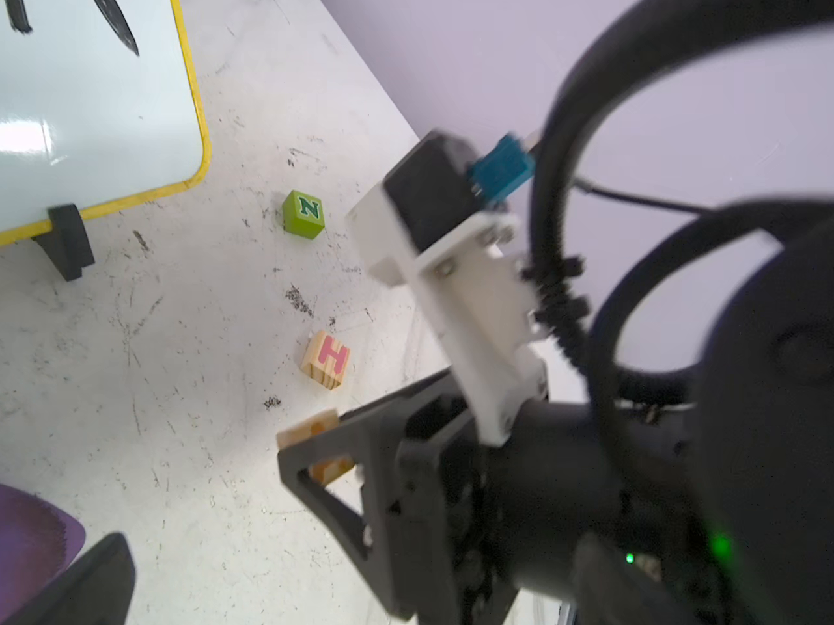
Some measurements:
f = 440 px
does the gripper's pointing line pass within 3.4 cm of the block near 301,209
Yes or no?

no

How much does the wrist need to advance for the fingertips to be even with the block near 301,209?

around 302 mm

